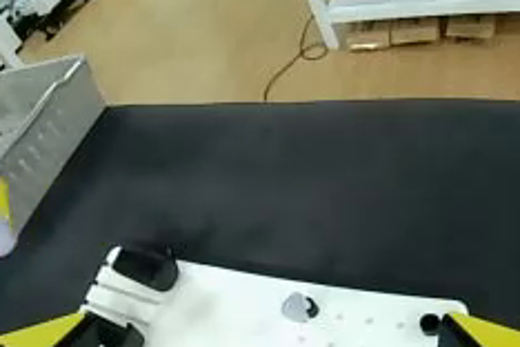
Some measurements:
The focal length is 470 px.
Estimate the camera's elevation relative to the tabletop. It's 275 mm up.
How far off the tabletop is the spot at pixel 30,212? It's 0 mm up.
